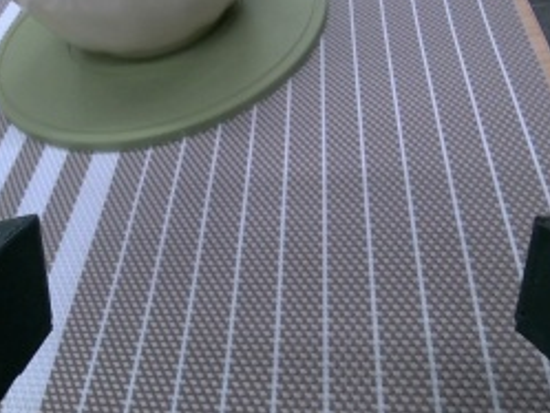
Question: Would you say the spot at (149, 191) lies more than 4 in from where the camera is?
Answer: Yes.

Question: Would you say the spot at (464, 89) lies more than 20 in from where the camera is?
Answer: No.

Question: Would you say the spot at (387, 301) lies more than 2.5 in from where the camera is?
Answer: Yes.

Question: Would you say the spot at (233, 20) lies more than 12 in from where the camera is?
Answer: No.

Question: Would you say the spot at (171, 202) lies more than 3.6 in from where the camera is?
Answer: Yes.

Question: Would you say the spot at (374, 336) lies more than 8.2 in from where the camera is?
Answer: No.

